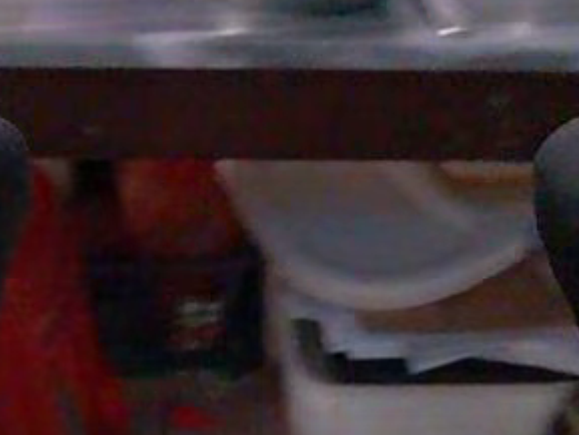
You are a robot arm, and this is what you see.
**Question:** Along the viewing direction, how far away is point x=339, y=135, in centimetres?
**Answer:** 44.1 cm

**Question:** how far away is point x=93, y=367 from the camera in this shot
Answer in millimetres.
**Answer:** 959 mm

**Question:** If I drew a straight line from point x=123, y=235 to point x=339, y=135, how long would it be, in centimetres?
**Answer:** 64.4 cm

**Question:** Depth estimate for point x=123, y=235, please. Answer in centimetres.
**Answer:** 103.5 cm

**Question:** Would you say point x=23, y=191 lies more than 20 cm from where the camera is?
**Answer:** nope

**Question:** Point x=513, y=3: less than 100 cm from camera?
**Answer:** yep

